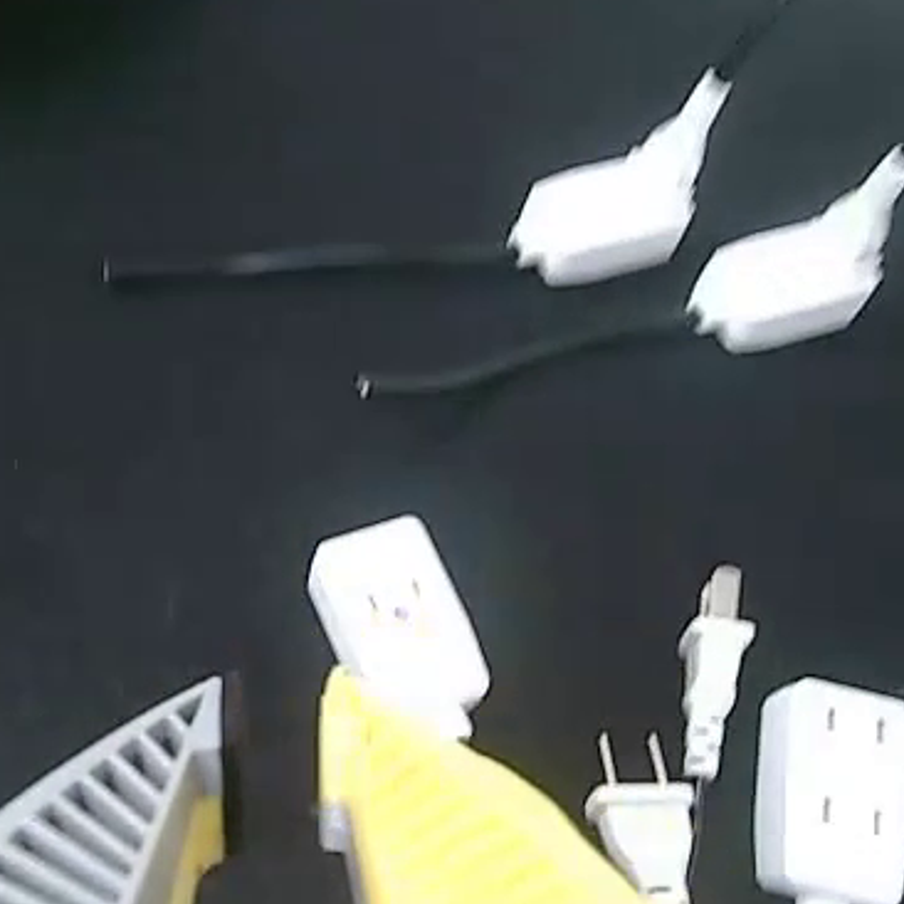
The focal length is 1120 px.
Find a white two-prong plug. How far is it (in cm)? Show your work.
Position in the image: (643, 821)
Opposite edges: (604, 842), (693, 839)
Apparent span = √((693 − 604)² + (842 − 839)²) = 89 px
Physical span ≈ 2.0 cm
Distance from the camera = focal length × physical span ÷ apparent span = 1120 × 2.0 ÷ 89 = 25.2 cm
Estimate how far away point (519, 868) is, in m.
0.09
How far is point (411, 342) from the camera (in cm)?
31.2
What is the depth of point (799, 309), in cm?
32.1
